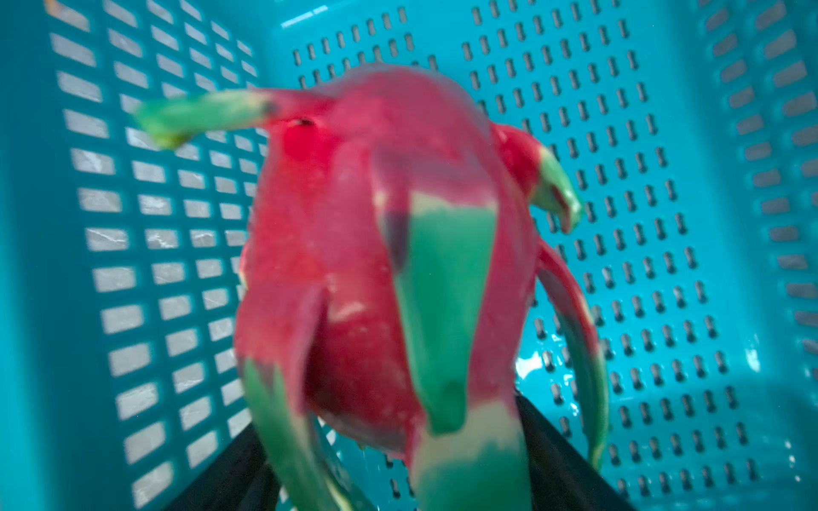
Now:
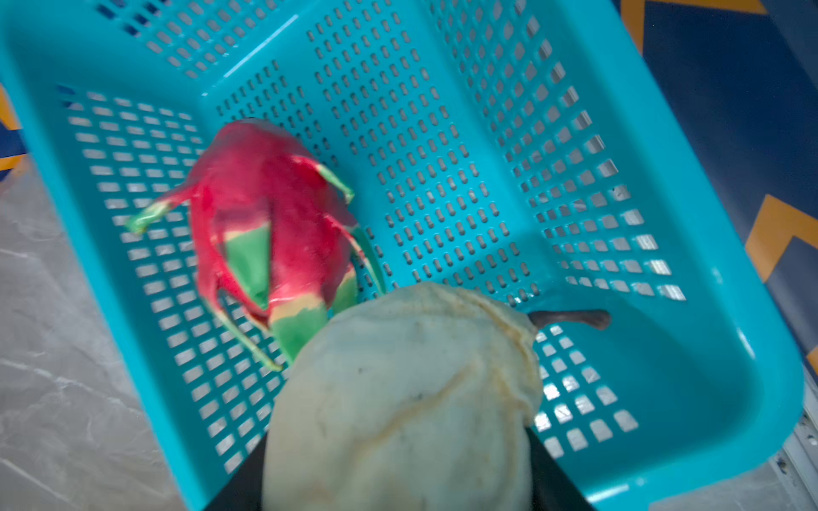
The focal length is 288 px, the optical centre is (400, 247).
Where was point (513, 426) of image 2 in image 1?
moved
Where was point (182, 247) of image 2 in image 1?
[201, 270]
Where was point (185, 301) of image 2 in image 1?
[187, 387]
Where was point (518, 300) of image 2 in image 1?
[719, 478]
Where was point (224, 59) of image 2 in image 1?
out of view
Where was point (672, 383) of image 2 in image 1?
out of view
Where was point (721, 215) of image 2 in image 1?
out of view
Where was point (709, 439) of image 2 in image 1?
out of view
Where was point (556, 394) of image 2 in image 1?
out of view
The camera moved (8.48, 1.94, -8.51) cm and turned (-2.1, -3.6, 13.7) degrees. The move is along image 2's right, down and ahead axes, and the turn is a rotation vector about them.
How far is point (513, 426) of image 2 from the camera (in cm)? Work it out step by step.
In image 1: it moved, so can't triangulate
Depth by eye: about 6.5 cm
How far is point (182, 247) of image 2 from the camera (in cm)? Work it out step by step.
In image 1: (201, 270)
Lens distortion: small
Without the rotation = (201, 270) rotated by (2.1, 3.6, -13.7) degrees = (237, 301)
Parallax in x = 237 - 182 = 55 px
Pixels from centre = 237 - 400 = -163 px
Depth = (focal length * move right - pixels from centre * move ahead) / parallax = (288 * 8.48 - (-163) * (-8.51)) / 55 = (2442.24 - 1387.13) / 55 = 1055.11 / 55 = 19.2 cm
